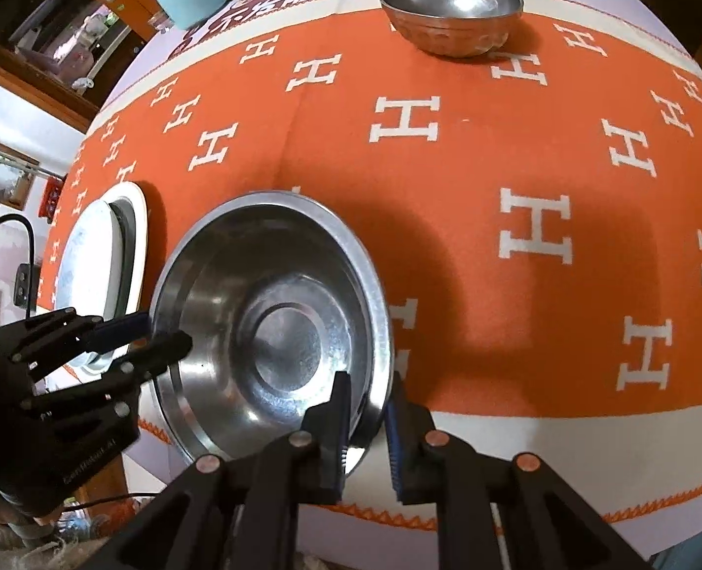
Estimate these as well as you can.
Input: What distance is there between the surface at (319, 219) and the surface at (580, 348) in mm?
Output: approx. 152mm
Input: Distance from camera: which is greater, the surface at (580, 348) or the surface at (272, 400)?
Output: the surface at (272, 400)
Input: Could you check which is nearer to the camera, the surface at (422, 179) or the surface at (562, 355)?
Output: the surface at (562, 355)
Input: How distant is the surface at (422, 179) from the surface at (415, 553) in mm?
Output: approx. 235mm
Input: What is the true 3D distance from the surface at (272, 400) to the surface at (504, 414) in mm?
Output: approx. 132mm
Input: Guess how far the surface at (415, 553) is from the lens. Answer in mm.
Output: approx. 128mm
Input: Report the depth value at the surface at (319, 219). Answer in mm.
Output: approx. 124mm
